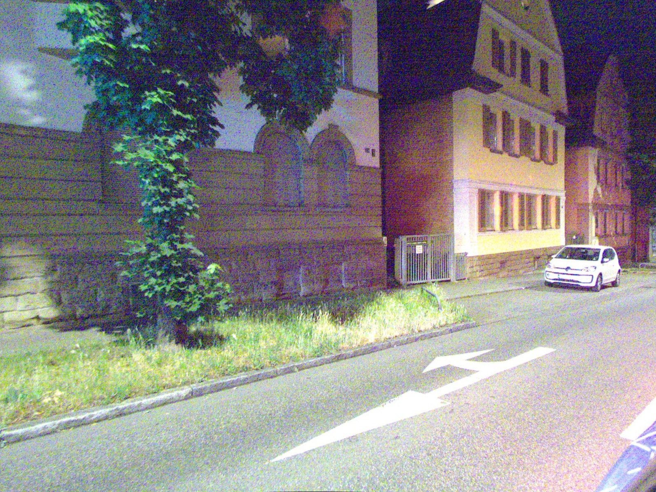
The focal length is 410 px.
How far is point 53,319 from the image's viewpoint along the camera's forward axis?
6.33 m

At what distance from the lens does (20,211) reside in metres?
6.04

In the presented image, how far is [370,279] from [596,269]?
7.87 meters

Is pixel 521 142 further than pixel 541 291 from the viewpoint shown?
Yes

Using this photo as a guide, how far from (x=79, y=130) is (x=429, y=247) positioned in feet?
41.1

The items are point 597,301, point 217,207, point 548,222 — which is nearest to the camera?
point 217,207

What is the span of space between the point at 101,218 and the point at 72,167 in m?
0.89

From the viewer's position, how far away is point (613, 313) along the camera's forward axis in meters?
9.12

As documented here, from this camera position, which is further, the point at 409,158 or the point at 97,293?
the point at 409,158

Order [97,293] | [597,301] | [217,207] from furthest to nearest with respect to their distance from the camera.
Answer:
[597,301]
[217,207]
[97,293]

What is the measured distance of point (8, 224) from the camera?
5.95m

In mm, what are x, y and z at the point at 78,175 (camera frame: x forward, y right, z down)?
(6527, -4066, -1110)

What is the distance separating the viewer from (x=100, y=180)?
6.88 metres

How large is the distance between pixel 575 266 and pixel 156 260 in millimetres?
13608

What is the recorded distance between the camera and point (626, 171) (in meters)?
28.3

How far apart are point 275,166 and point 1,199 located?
5.08 m

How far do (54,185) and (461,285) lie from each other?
436 inches

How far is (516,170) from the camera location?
672 inches

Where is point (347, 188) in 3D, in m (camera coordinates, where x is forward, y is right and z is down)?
(10.74, 0.52, -1.46)

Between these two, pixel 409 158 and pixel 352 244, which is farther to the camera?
pixel 409 158

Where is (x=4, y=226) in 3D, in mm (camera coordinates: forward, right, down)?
(5904, -4784, -282)

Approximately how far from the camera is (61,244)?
251 inches

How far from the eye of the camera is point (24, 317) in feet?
19.8
